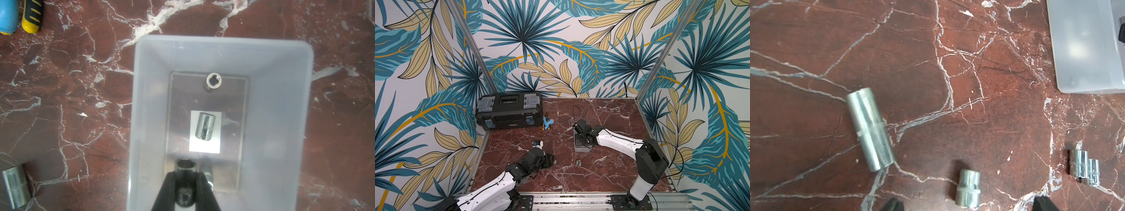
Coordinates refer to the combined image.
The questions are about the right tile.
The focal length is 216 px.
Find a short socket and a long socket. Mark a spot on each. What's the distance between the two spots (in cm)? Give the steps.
Short socket: at (969, 189), depth ≈ 15.7 cm
Long socket: at (872, 129), depth ≈ 13.3 cm
Difference across the image ≈ 7.5 cm
Depth difference = 15.7 - 13.3 = 2.4 cm
Distance = √(difference across the image² + depth difference²) = √(7.5² + 2.4²) = 7.9 cm
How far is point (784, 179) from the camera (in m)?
0.121
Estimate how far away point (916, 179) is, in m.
0.155
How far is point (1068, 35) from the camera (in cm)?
22.9
